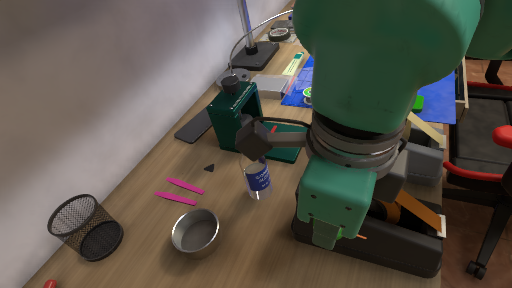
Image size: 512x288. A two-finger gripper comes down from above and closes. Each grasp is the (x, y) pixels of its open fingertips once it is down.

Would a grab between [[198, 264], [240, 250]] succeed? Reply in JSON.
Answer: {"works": false, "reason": "finger_hits_object"}

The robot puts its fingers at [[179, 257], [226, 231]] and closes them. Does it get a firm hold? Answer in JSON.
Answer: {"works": true}

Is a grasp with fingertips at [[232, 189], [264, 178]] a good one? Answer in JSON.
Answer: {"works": false, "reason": "finger_hits_object"}

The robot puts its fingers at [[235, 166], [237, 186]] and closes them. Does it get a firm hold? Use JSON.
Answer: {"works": false, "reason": "misses"}

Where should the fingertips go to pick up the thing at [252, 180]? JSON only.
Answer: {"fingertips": [[237, 188], [280, 174]]}

